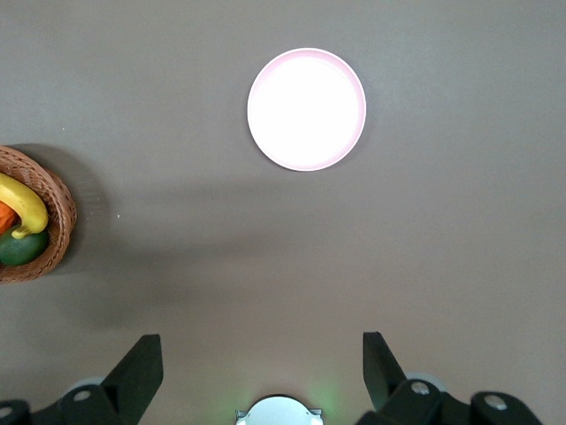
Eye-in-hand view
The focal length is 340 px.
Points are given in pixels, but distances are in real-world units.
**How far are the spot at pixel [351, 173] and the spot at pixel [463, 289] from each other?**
32.0 centimeters

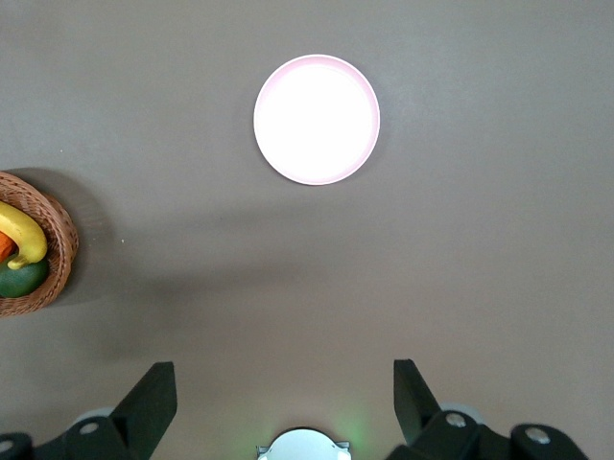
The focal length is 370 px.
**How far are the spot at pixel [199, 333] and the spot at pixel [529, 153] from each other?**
65.3 centimeters

